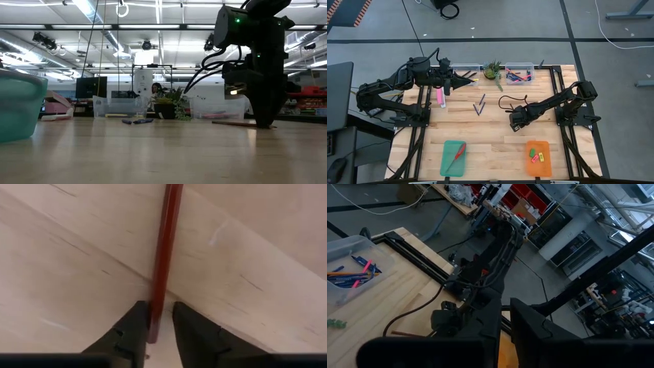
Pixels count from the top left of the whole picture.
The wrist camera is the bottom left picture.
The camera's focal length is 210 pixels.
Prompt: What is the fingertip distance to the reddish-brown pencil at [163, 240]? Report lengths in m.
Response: ~0.043 m.

